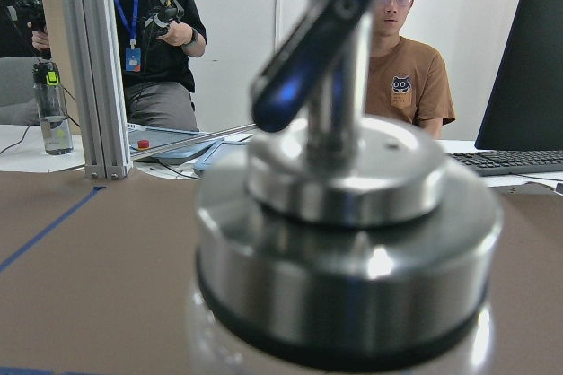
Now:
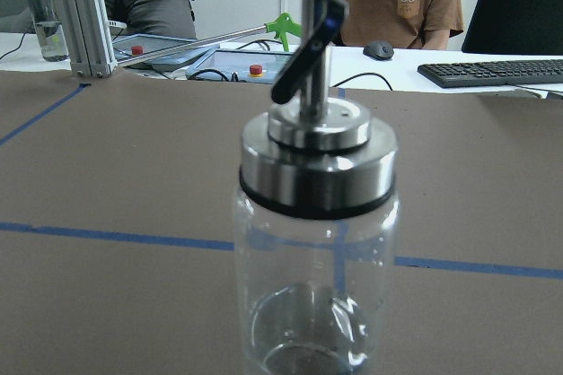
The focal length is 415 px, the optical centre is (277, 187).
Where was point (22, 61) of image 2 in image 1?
[24, 155]
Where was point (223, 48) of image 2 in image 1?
[228, 141]
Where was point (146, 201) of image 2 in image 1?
[181, 334]
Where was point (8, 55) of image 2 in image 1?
[10, 148]
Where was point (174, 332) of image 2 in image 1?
out of view
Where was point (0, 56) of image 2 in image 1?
[1, 150]
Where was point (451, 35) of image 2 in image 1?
[443, 123]
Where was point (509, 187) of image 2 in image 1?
out of view
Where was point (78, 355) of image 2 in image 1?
out of view
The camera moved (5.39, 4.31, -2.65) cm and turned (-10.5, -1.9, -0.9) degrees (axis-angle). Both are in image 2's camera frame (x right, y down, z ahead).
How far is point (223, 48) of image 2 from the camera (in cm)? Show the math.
Match in image 1: (228, 141)
Lens distortion: small
Corrected for the turn = (228, 141) rotated by (10.5, 1.9, 0.9) degrees = (242, 61)
Parallax in x = 242 - 223 = 19 px
Pixels from centre = 242 - 277 = -35 px
Depth = (focal length * move right - pixels from centre * move ahead) / parallax = (415 * 5.39 - (-35) * (-2.65)) / 19 = (2236.85 - 92.75) / 19 = 2144.1 / 19 = 112.8 cm
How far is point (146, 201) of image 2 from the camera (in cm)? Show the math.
Match in image 1: (181, 334)
Lens distortion: small
Corrected for the turn = (181, 334) rotated by (10.5, 1.9, 0.9) degrees = (198, 251)
Parallax in x = 198 - 146 = 52 px
Pixels from centre = 198 - 277 = -79 px
Depth = (focal length * move right - pixels from centre * move ahead) / parallax = (415 * 5.39 - (-79) * (-2.65)) / 52 = (2236.85 - 209.35) / 52 = 2027.5 / 52 = 39.0 cm
